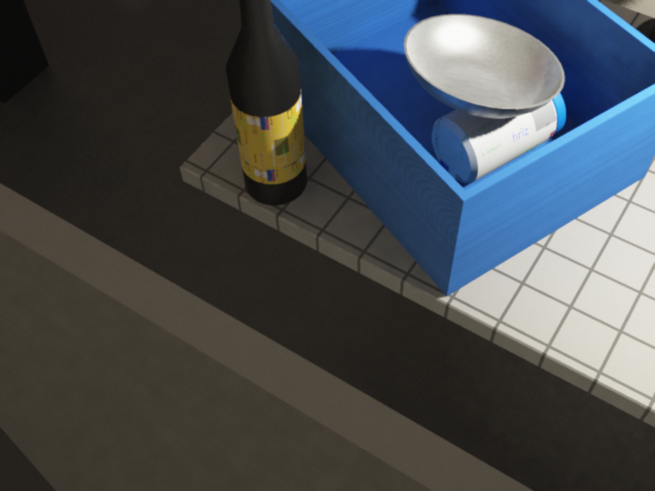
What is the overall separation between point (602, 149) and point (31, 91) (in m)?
1.513

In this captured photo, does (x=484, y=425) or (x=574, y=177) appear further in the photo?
(x=484, y=425)

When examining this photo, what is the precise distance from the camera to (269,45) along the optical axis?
32.28 inches

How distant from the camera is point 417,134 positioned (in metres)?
1.050

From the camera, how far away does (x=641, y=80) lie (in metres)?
0.922

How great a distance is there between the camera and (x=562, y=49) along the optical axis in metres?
1.010

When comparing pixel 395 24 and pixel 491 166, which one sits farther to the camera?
pixel 395 24

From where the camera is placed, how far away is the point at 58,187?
1.815 meters

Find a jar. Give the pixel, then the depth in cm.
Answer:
[492, 139], 94.6 cm

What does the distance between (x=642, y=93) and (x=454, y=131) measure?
0.202 metres

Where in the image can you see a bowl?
(482,65)

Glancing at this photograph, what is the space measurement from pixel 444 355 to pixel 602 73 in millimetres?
723

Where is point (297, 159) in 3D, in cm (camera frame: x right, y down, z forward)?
(-3.4, -9.8, 94.9)

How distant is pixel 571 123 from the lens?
105.5 centimetres

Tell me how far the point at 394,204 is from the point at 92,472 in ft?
1.360

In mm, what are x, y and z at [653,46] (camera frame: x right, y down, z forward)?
(347, -212, 890)

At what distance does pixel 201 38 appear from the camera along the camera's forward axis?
2.079m

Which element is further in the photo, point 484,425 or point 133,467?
point 484,425

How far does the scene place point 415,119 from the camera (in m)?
1.064
